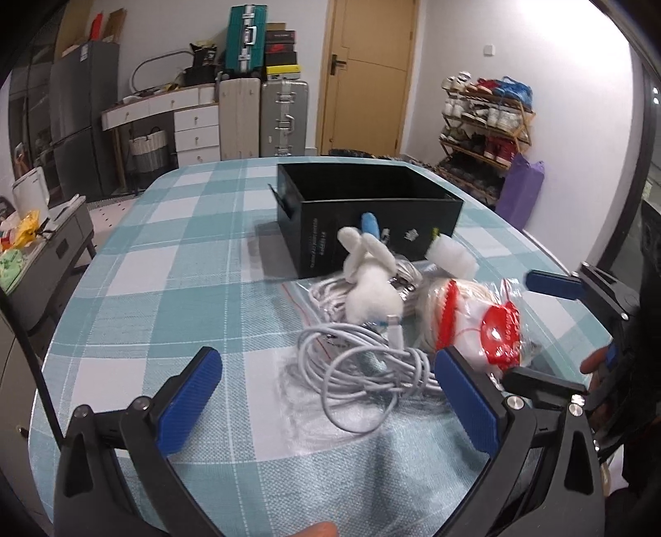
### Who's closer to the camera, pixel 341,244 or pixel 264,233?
pixel 341,244

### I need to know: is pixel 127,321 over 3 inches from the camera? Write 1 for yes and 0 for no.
1

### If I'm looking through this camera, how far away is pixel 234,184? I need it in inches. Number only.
15.7

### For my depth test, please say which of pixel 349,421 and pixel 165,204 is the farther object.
pixel 165,204

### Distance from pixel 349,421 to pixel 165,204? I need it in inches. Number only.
15.3

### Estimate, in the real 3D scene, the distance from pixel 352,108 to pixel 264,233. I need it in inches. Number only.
83.8

